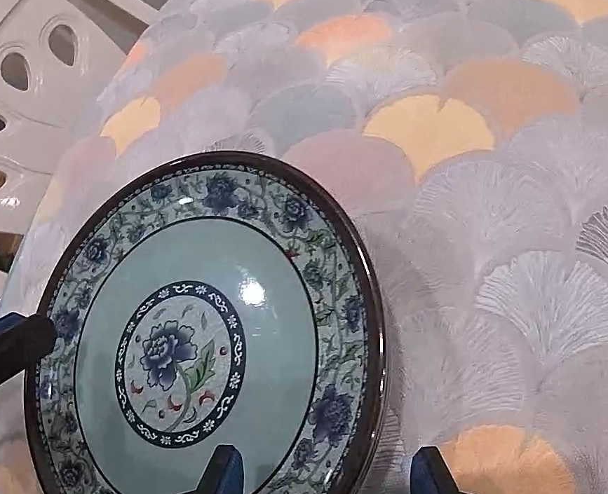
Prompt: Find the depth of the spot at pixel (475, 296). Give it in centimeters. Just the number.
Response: 14.4

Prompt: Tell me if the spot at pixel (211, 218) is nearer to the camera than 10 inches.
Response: Yes.

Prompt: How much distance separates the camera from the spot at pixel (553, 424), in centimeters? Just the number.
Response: 11.5

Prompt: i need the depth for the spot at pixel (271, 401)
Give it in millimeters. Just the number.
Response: 138

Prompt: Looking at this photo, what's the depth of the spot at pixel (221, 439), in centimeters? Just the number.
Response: 14.0

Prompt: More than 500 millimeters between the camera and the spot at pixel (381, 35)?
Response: No.

